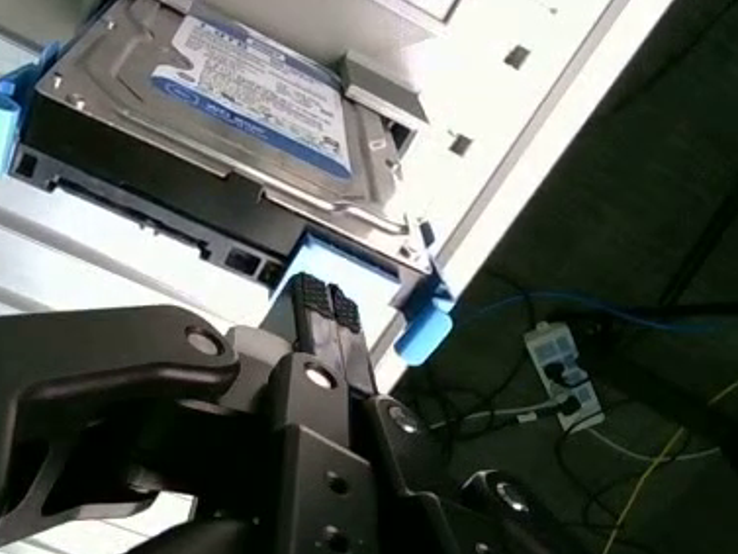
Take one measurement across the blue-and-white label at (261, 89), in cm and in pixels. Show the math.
Real size: about 5.6 cm
Opposite edges: (176, 48), (345, 130)
Apparent size = sqrt((345 - 176)^2 + (130 - 48)^2) = 188 px
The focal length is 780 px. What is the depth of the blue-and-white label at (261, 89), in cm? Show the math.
Depth = focal length * real size / apparent size = 780 * 5.6 / 188 = 23.2 cm
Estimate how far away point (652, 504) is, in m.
1.513
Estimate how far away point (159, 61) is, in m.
0.210
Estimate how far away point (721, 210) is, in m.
1.170
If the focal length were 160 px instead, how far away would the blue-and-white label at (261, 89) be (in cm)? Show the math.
Depth = focal length * real size / apparent size = 160 * 5.6 / 188 = 4.8 cm
